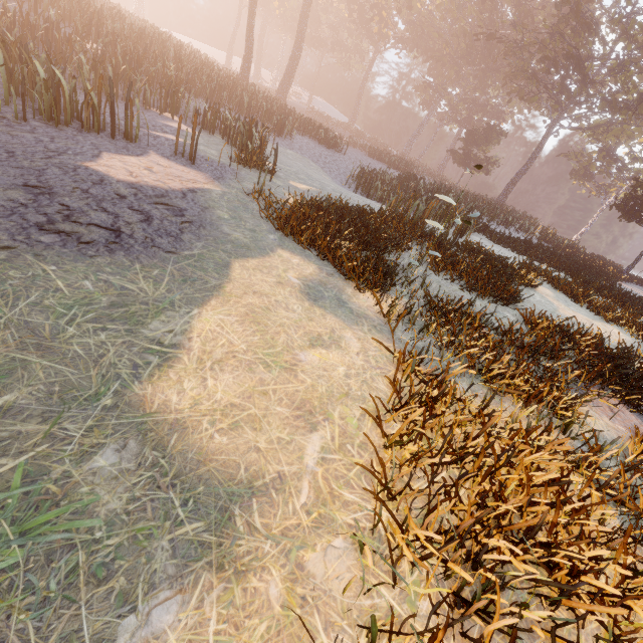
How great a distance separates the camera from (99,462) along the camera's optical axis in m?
1.95

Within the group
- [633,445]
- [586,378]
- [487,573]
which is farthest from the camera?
[586,378]

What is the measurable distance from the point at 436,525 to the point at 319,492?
3.08 ft

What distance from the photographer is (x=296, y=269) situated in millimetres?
5234

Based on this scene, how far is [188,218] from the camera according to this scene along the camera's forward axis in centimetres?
529

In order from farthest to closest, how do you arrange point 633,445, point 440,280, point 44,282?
1. point 440,280
2. point 633,445
3. point 44,282

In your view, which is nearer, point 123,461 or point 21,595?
point 21,595

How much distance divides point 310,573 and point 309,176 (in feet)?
43.3

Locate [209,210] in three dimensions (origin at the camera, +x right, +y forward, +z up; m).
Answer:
(-2.06, 5.91, 2.04)

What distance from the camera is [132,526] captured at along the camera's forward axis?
1749 mm

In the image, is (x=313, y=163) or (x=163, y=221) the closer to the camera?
(x=163, y=221)

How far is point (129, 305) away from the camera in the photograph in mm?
3139

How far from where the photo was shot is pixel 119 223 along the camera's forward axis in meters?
4.36

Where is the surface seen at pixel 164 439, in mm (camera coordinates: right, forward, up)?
(-1076, 2199, -808)

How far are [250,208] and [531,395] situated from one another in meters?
6.06

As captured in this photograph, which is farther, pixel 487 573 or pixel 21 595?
pixel 487 573

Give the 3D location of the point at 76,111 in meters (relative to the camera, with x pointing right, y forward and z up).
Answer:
(-5.70, 7.49, 4.90)

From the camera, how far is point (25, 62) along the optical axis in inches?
280

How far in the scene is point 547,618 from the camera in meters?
1.97

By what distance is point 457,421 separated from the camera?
3.15 metres

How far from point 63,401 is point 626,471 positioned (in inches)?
218

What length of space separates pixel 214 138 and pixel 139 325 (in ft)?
38.3

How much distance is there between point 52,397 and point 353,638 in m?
2.34
